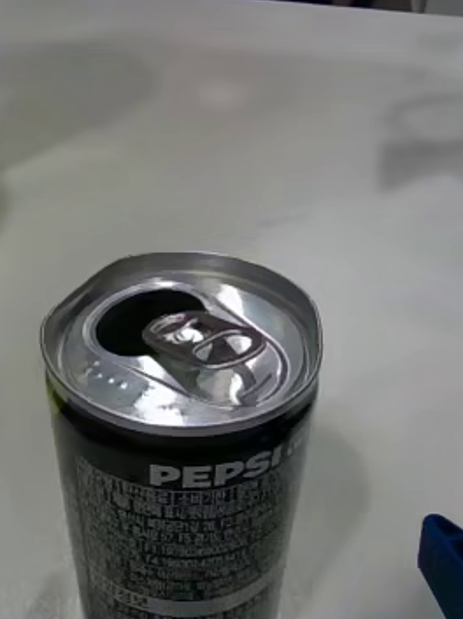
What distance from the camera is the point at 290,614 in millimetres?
193

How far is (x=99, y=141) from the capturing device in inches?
17.81

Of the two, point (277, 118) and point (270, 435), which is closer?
point (270, 435)

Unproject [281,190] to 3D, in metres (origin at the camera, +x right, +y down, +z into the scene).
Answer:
(0.028, -0.069, 0.407)

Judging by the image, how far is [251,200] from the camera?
0.40m

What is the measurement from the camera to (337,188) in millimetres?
412

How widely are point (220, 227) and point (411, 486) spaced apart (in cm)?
18.3

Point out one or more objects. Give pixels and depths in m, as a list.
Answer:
- can (183, 465): 0.113 m

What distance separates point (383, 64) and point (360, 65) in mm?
21

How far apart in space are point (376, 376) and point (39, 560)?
0.483 feet

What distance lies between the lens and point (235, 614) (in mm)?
145

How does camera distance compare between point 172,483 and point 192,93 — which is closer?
point 172,483

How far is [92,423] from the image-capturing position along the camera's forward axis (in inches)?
4.48

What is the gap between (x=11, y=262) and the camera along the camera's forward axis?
33.1 centimetres

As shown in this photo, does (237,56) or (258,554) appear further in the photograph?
(237,56)

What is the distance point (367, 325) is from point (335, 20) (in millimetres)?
500

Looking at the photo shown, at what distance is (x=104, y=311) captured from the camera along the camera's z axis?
13.3cm

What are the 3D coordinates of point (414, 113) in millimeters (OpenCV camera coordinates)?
(130, -140, 513)
